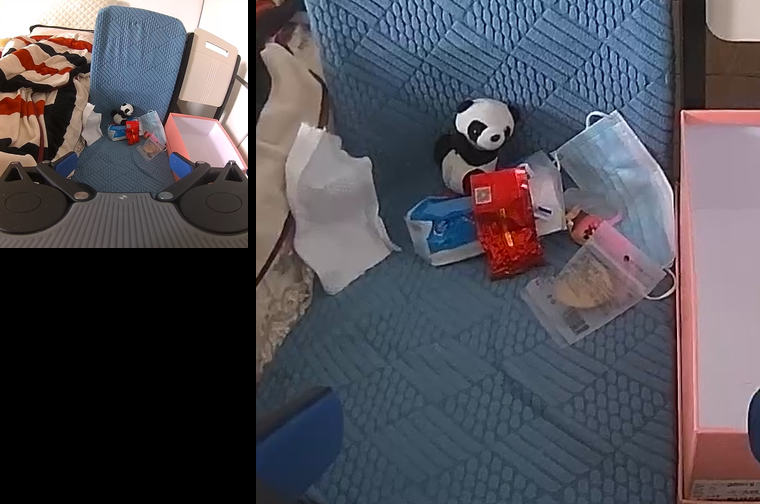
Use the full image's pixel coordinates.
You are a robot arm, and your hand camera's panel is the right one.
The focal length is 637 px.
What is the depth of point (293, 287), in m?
0.592
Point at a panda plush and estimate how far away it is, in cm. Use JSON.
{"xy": [476, 139], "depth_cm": 58.4}
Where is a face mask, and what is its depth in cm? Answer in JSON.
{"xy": [615, 178], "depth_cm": 61.6}
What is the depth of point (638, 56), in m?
0.534
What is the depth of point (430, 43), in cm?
56.0
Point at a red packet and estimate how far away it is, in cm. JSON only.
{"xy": [508, 220], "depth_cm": 57.4}
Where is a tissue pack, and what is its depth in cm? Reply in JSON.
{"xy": [442, 230], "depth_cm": 59.1}
